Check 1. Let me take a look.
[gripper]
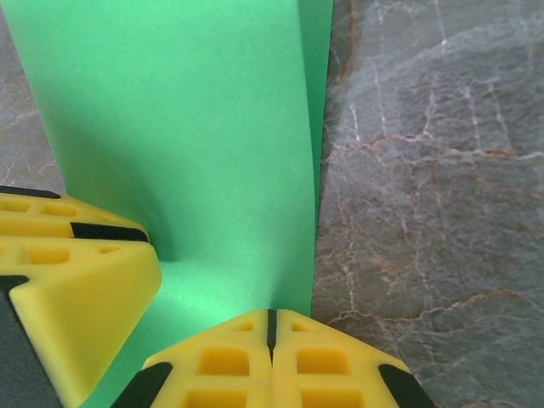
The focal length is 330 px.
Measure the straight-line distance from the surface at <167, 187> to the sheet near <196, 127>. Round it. 2 centimetres
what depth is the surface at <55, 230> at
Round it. 10 centimetres
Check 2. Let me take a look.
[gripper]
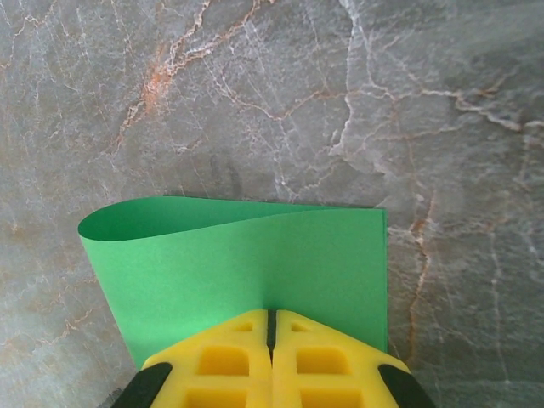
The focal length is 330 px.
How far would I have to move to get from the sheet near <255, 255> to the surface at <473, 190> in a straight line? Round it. 5 centimetres
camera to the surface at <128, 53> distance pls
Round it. 10 centimetres
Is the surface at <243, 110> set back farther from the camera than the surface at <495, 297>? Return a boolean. True
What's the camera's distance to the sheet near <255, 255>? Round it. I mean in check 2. 9 centimetres
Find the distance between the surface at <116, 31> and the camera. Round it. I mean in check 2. 11 centimetres
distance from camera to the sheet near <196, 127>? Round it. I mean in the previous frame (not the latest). 9 centimetres
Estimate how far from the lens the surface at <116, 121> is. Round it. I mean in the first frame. 11 centimetres
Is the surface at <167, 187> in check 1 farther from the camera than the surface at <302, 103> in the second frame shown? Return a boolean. True
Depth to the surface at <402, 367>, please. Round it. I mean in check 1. 6 centimetres
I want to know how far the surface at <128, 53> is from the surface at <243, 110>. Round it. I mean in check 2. 5 centimetres
